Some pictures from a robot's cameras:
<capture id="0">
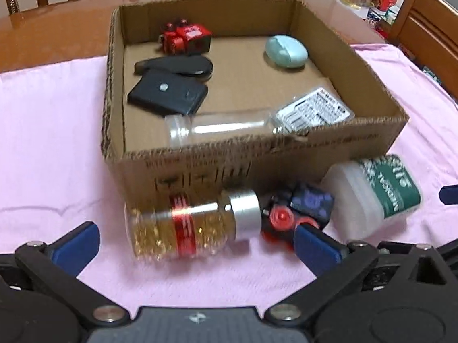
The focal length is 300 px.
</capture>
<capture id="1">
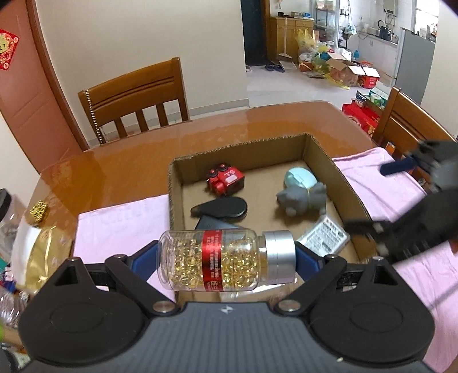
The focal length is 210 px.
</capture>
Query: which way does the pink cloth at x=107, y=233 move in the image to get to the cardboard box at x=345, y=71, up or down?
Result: up
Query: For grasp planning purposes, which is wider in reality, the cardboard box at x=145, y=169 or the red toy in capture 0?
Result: cardboard box
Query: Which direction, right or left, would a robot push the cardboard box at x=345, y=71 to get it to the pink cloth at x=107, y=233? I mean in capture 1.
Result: left
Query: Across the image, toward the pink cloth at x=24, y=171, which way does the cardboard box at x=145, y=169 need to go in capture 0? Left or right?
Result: left
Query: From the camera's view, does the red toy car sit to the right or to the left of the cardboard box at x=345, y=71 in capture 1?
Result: left
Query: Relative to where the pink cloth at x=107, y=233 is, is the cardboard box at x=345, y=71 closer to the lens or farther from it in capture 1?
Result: farther
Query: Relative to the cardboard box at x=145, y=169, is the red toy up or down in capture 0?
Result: up
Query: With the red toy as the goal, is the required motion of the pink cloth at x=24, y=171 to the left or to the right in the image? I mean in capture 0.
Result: right
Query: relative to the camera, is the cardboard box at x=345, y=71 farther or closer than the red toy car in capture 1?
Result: farther
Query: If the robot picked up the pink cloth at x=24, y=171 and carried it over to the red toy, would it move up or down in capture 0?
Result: up
